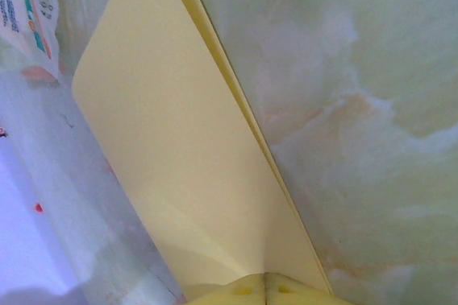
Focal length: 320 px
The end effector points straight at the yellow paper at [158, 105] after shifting 3 cm left and 5 cm up.
